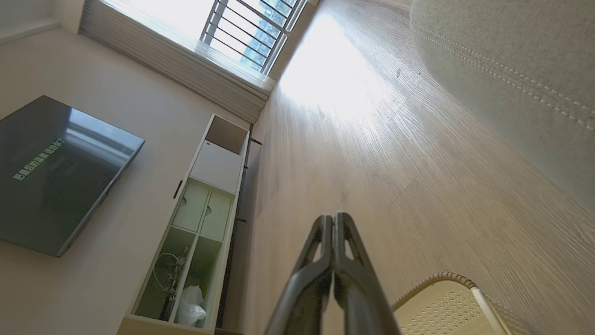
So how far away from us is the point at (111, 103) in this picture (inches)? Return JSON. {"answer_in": 104.9}
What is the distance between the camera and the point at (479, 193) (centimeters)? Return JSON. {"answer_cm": 56.3}
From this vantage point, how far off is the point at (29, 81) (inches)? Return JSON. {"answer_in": 93.4}
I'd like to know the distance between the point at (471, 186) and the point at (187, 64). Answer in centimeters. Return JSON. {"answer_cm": 336.8}
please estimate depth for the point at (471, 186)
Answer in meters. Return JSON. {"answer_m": 0.589}
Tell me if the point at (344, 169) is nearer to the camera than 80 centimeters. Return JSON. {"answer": false}
